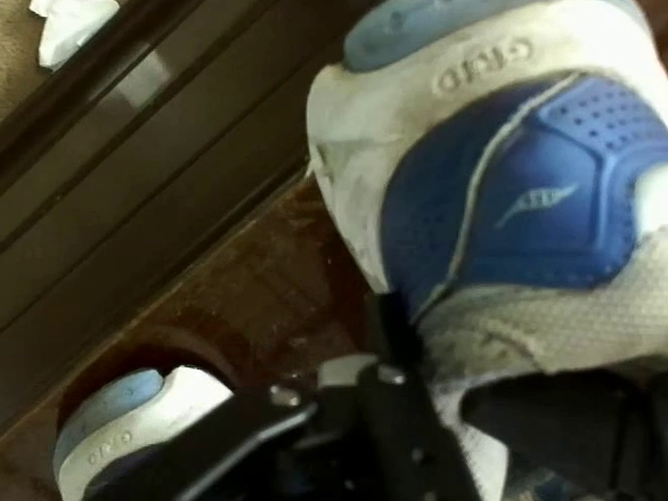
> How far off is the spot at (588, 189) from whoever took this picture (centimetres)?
12.5 cm.
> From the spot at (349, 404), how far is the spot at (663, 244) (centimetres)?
That's roughly 5.7 cm.
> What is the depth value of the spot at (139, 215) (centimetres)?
Close to 43.5 cm.
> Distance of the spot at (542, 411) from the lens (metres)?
About 0.119 m.
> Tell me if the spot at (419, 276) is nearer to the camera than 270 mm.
Yes
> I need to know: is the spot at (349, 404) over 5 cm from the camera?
Yes
